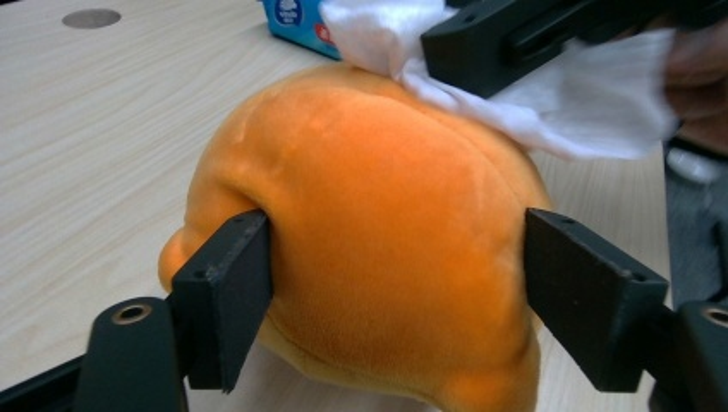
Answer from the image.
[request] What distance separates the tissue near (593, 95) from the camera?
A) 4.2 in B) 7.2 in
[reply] A) 4.2 in
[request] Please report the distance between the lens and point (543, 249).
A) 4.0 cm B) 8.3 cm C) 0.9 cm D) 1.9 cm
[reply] B) 8.3 cm
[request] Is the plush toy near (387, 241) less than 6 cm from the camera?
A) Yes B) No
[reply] B) No
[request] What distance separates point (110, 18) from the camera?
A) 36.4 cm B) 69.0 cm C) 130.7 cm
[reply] A) 36.4 cm
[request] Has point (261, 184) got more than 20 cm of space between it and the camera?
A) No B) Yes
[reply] A) No
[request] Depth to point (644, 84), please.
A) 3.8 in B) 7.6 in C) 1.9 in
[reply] A) 3.8 in
